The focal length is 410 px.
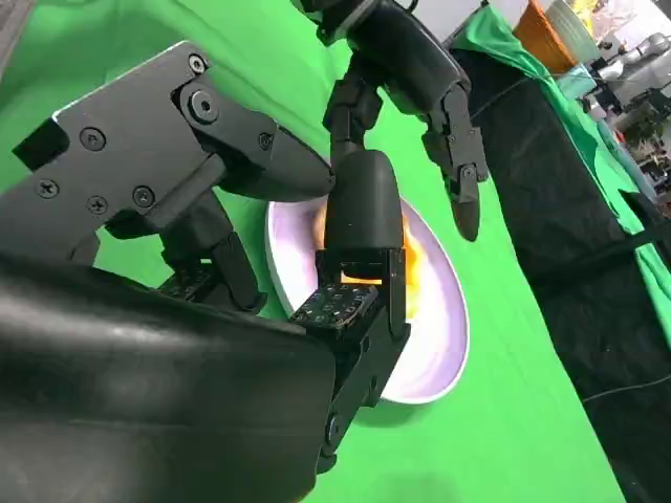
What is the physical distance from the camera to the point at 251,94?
32.4 cm

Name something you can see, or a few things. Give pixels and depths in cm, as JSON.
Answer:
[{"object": "plate", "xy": [435, 335], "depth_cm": 31.3}]

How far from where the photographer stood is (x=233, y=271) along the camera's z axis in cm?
12.2

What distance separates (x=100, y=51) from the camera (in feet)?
0.790

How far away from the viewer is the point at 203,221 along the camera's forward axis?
11.3cm

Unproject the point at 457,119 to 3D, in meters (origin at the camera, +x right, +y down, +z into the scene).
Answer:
(0.073, -0.078, 0.245)

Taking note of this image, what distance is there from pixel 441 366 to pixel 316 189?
21.7cm

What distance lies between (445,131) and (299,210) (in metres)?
0.106

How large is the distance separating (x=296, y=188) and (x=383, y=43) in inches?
6.68

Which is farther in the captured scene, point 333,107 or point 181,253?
point 333,107

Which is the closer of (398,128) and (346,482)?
(346,482)

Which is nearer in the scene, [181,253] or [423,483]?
[181,253]

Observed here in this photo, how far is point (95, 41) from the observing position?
0.241 m

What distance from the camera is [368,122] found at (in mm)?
271

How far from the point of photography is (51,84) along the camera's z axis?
0.698 feet

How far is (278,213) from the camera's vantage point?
0.259 m

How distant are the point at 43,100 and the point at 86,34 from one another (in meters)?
0.060

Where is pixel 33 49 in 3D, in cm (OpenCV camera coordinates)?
(-15.8, -10.4, 21.2)
